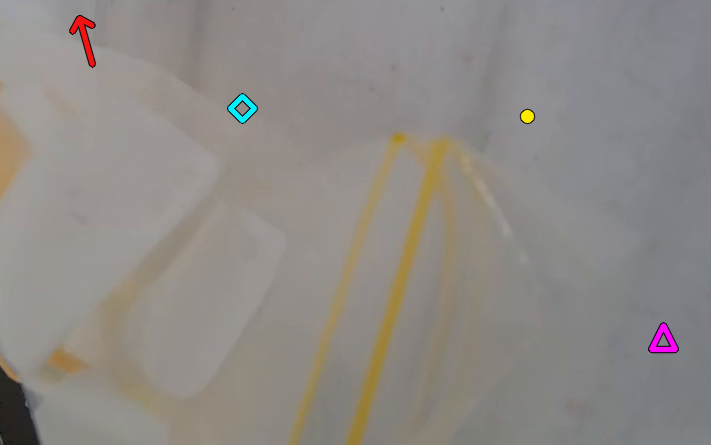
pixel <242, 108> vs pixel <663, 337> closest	pixel <663, 337>
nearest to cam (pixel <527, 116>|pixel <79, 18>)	pixel <527, 116>
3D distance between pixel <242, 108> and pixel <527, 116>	0.071 metres
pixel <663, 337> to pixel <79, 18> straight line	0.181 metres
